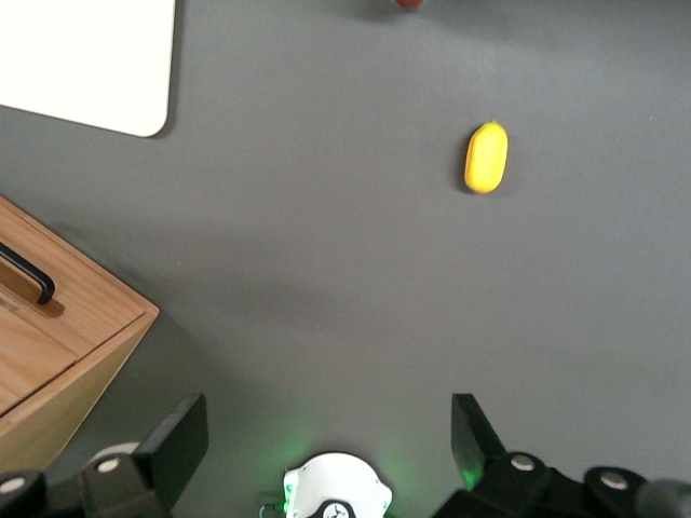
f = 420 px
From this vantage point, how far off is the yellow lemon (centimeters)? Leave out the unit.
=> 49.7
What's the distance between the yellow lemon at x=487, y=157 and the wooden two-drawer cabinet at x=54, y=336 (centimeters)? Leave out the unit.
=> 54.9
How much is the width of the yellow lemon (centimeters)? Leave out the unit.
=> 4.7
